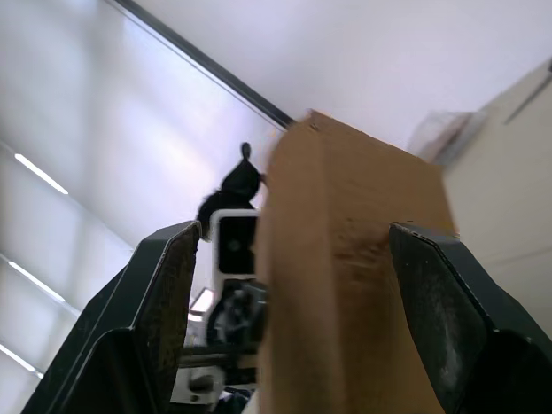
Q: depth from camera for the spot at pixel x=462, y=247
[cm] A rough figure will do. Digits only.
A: 7
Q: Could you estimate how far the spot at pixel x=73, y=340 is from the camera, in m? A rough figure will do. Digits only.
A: 0.06
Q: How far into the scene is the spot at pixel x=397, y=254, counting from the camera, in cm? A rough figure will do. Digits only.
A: 9
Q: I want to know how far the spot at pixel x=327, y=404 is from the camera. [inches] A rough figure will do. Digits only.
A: 3
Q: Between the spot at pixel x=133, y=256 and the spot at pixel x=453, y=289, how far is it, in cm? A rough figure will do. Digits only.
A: 6
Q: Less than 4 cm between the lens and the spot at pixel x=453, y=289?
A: no
